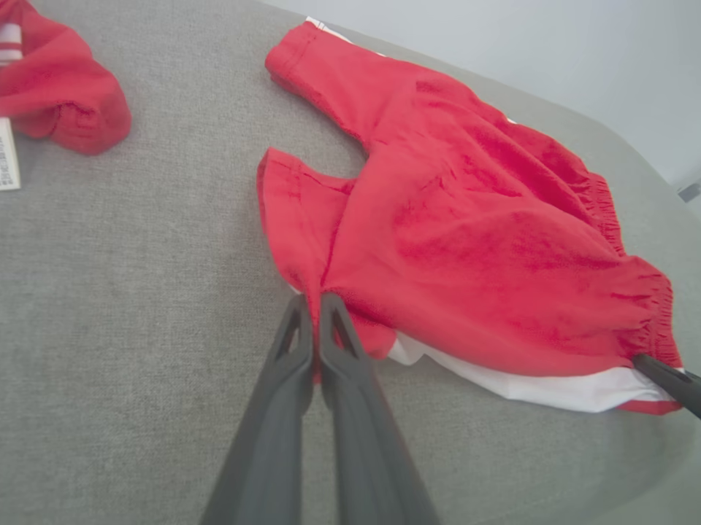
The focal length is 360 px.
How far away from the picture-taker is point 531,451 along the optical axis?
0.21 metres

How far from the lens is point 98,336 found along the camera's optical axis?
13.4 centimetres

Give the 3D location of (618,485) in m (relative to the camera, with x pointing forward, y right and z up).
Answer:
(0.225, 0.171, -0.142)

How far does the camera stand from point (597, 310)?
0.24m

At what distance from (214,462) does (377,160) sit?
17.8cm

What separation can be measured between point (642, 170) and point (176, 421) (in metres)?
0.70

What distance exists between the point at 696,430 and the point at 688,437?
1.7 centimetres

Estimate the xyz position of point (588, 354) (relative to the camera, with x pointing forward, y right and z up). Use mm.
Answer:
(236, 153, -60)

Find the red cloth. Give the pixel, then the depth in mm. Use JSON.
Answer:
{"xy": [461, 240], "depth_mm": 213}

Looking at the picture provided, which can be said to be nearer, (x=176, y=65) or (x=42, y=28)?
(x=42, y=28)

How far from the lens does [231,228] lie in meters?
0.18

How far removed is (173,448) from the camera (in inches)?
5.12

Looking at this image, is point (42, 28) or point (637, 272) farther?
point (637, 272)

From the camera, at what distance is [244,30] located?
300mm

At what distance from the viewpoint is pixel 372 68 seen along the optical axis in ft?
0.98

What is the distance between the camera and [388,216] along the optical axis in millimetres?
196

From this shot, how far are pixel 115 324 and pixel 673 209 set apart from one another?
68.7 centimetres

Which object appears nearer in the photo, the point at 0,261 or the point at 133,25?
the point at 0,261
